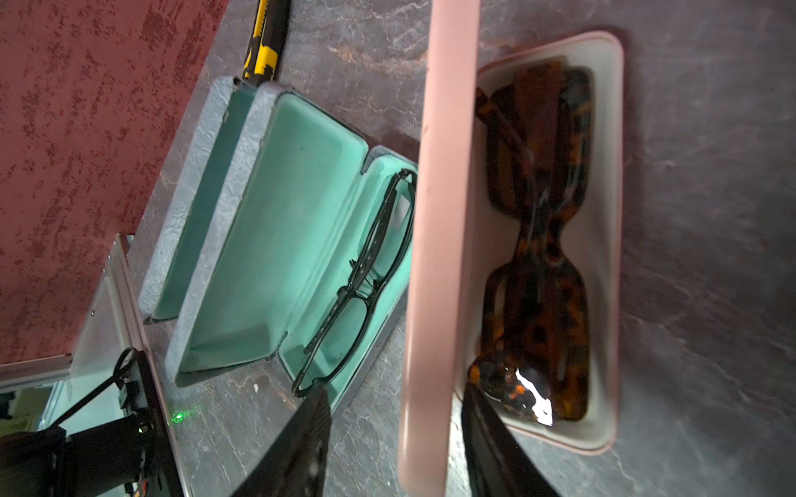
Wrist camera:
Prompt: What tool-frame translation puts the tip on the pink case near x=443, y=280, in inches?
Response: 0.6 in to the right, 1.7 in up, 0.2 in forward.

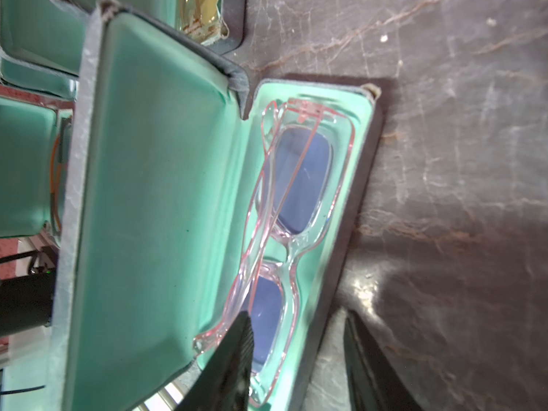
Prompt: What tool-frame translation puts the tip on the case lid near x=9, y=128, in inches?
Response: 13.8 in to the left, 0.6 in up, 9.1 in forward.

